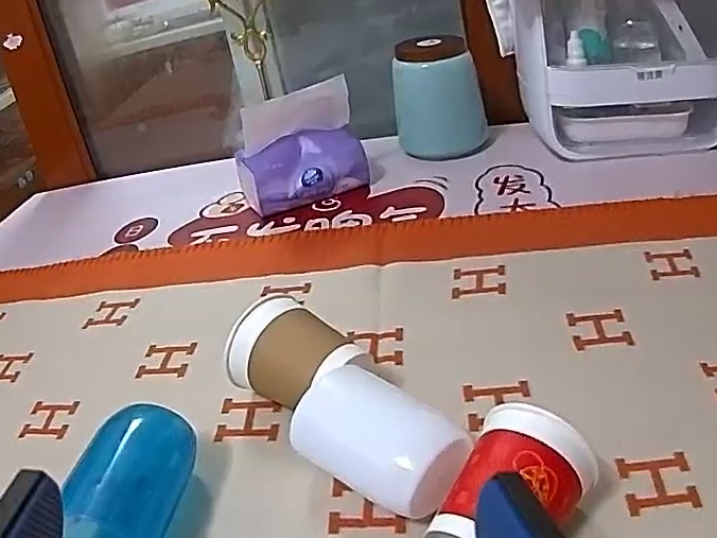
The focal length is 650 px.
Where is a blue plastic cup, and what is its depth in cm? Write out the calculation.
Position in the image: (127, 481)
Edge pixels: (74, 467), (175, 512)
Size in the image = √((175 - 74)² + (512 - 467)²) = 111 px
Physical size ≈ 6.4 cm
Distance from the camera = focal length · physical size / size in the image = 650 · 6.4 / 111 = 37.5 cm
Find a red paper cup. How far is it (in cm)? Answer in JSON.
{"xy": [528, 443], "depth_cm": 28.9}
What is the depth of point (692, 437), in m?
0.327
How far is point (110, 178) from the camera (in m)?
0.974
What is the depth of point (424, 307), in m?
0.507
